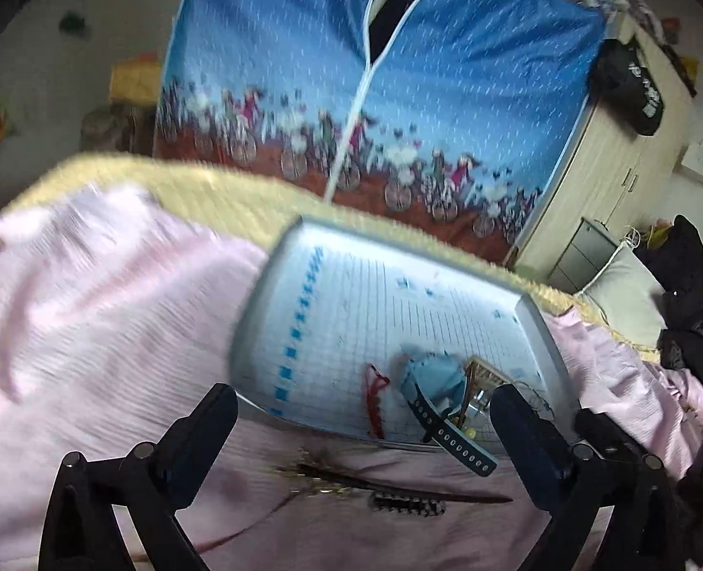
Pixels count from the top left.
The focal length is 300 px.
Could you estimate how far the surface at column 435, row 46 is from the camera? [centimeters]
around 70.1 centimetres

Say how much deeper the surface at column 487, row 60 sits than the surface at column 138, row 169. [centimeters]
around 30.3 centimetres

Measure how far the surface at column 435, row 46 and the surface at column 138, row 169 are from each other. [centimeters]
around 89.3 centimetres

